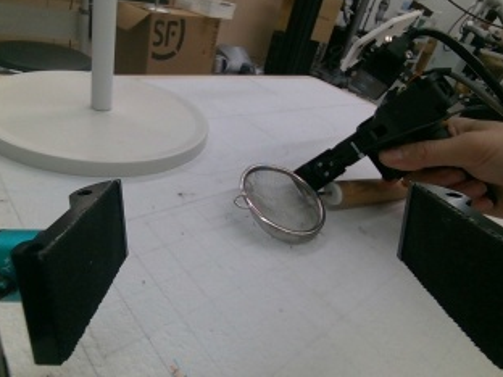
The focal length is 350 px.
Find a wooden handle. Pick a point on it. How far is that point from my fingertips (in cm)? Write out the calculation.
Where the fingertips would meet: pixel (258, 206), depth ~ 11.4 cm
Wooden handle: pixel (350, 194), depth ~ 29.8 cm
Forward = object depth - fingertip depth = 29.8 - 11.4 = 18.4 cm
Right of the fingertips ~ 9.4 cm
Down from the fingertips ~ 0.2 cm
Total distance = sqrt(forward**2 + right**2 + down**2) = sqrt(18.4**2 + 9.4**2 + 0.2**2) = 20.7 cm
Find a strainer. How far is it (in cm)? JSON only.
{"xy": [282, 202], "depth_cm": 28.8}
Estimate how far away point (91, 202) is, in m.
0.08
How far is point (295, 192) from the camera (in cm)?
30.7
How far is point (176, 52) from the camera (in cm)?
179.8
